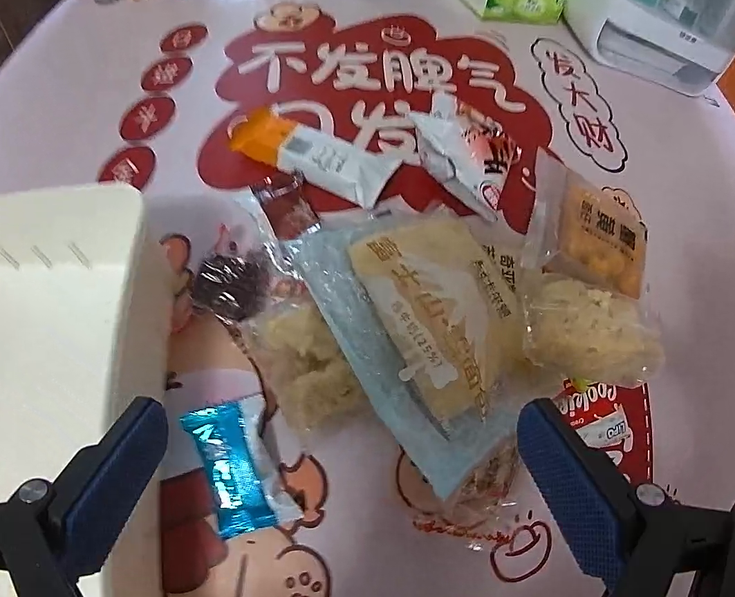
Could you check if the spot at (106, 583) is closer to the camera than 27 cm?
yes
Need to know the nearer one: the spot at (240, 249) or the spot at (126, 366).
Going with the spot at (126, 366).
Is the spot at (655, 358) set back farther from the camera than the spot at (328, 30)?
no
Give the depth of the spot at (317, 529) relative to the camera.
That's 22.4 cm.
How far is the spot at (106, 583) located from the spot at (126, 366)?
About 10.5 cm, straight-line.
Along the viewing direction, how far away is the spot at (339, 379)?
The spot at (339, 379) sits about 22.9 cm away.
